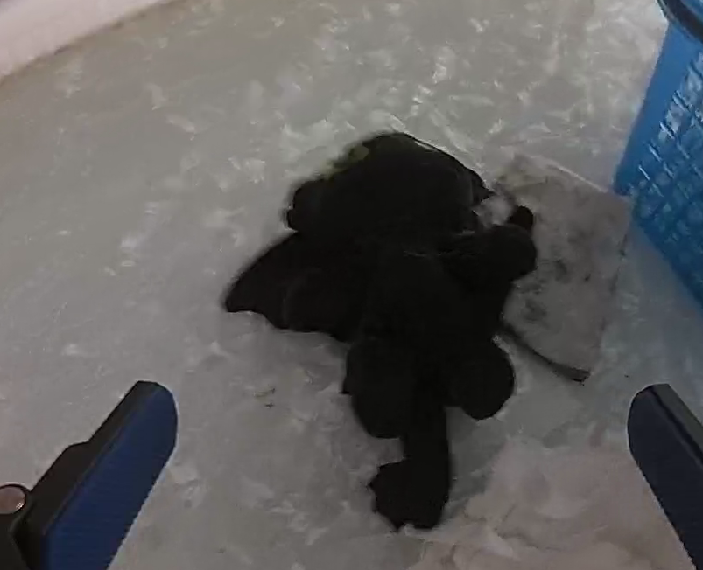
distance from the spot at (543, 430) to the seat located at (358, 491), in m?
not visible
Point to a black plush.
(399, 289)
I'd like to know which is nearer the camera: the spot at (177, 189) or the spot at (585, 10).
the spot at (177, 189)
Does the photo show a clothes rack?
no
